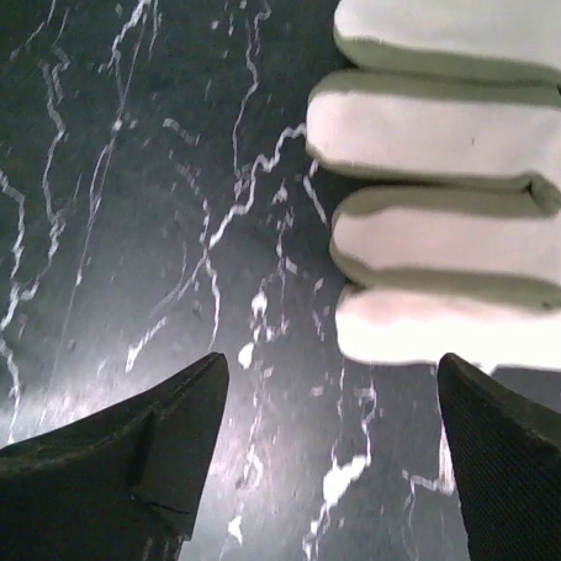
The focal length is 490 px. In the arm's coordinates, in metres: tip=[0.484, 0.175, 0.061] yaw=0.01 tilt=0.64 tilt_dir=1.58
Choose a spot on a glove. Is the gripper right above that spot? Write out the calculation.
Glove: at (552, 137)
Going straight down, the gripper lands at: (334, 334)
Error right in the picture ≈ 0.073 m
Error up in the picture ≈ 0.069 m
Picture right, in the arm's axes = (cos(yaw), sin(yaw)) = (cos(0.01), sin(0.01)) = (1.000, 0.010)
Picture up, in the arm's axes = (-sin(yaw), cos(yaw)) = (-0.010, 1.000)
Move = error right · picture right + error up · picture up = 0.073 · (1.000, 0.010) + 0.069 · (-0.010, 1.000) = (0.072, 0.070) m
Target = tip + move = (0.484, 0.175) + (0.072, 0.070) = (0.556, 0.245) m
Length of the move = √(0.072² + 0.070²) = 0.100 m
Lined up (within 0.02 m)? 0.100 ≥ 0.02, so no
